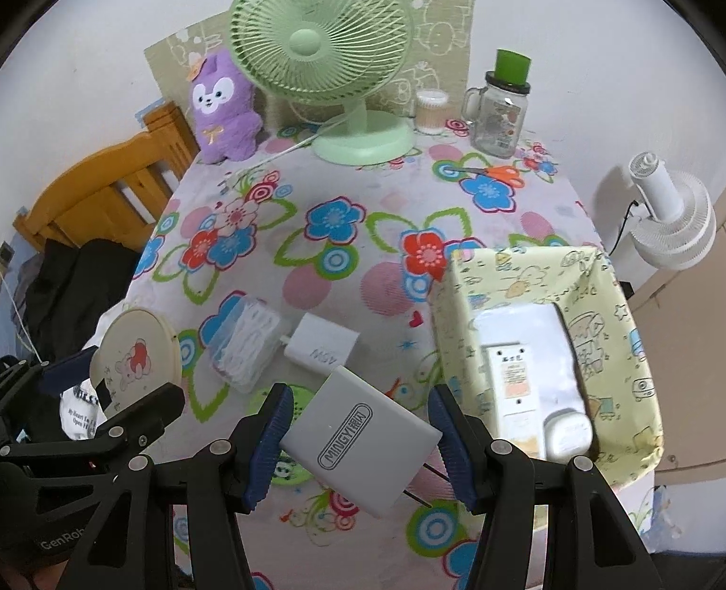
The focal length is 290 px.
Seen from the camera, the spot at (591,323) lies at a depth of 0.205 m.
Between the spot at (398,539) and the spot at (245,333), the more distant from the lens is the spot at (245,333).
The actual distance between the spot at (245,333) and the spot at (398,539) is close to 0.239 m.
Looking through the camera, the spot at (112,333) is about 0.130 m away.
